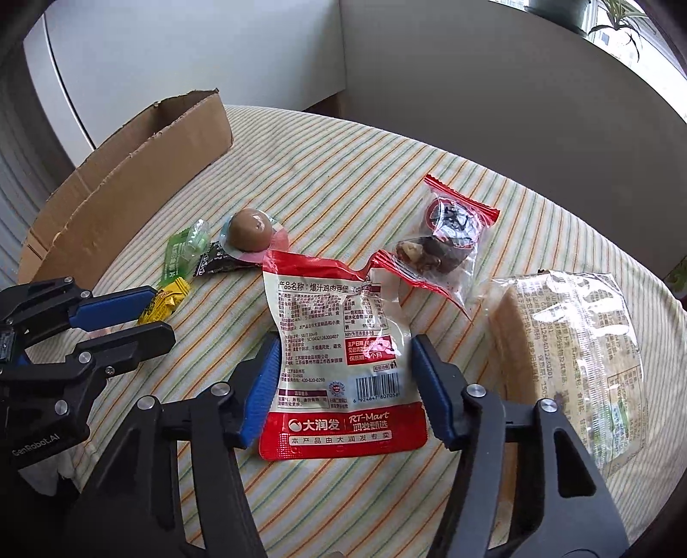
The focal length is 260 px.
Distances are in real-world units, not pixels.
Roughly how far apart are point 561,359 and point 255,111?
36.4 cm

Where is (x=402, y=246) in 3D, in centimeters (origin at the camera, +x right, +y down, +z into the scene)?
(2.8, -1.2, 12.6)

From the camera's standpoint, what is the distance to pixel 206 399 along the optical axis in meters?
0.068

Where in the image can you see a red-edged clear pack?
(451, 241)

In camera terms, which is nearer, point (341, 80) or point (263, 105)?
point (263, 105)

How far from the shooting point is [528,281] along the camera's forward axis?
101mm

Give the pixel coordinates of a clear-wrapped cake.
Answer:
[571, 344]

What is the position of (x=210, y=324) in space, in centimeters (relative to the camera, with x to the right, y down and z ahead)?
(-7.6, 3.0, 13.3)

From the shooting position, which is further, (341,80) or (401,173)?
(341,80)

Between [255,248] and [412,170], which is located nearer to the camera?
[255,248]

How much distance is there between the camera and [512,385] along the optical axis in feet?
0.301

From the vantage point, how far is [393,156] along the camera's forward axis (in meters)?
0.198

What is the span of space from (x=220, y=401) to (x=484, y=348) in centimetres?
11.9

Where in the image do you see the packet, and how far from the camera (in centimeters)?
(165, 303), 10.8 centimeters

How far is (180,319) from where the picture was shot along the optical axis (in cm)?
13.5

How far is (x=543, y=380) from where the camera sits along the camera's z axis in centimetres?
7.4

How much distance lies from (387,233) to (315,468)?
0.133 metres

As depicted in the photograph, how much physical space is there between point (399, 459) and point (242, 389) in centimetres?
7.4

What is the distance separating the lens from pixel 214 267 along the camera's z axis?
0.146 meters

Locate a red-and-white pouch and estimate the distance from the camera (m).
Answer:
(339, 318), 0.114 m

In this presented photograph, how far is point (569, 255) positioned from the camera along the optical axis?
0.459 ft
